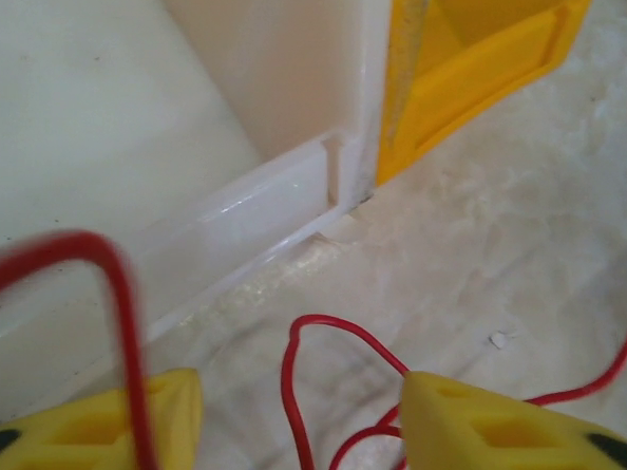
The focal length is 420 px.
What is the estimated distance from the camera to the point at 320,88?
102mm

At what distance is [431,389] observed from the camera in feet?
0.26

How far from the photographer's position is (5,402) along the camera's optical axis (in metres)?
0.07

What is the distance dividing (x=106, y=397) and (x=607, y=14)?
0.33 meters

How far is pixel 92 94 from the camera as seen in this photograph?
12.6cm

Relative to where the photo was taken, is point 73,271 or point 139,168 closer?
point 73,271

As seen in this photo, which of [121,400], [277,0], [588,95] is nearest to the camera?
[121,400]

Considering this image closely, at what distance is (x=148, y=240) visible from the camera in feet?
0.27

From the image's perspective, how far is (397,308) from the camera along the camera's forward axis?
0.517 ft

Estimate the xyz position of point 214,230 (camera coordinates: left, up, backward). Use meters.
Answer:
(0.022, 0.001, -0.092)

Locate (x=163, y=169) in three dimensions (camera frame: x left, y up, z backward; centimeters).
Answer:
(4.8, 2.1, -13.0)

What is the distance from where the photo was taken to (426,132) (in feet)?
0.43

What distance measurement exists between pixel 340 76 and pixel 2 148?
0.10 m

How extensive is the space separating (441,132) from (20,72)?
13.1cm

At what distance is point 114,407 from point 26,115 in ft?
0.30

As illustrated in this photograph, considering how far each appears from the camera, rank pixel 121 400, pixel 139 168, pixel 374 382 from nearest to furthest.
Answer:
1. pixel 121 400
2. pixel 139 168
3. pixel 374 382

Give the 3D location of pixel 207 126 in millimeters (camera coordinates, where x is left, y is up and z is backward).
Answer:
(36, 37, -139)

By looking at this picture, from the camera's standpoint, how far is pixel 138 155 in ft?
0.42

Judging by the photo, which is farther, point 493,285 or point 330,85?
point 493,285

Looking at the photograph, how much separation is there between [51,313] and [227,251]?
0.04 m

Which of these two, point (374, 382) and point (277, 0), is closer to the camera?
point (277, 0)

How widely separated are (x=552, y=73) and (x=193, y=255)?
0.22 metres

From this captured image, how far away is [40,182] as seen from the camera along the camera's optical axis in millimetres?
115
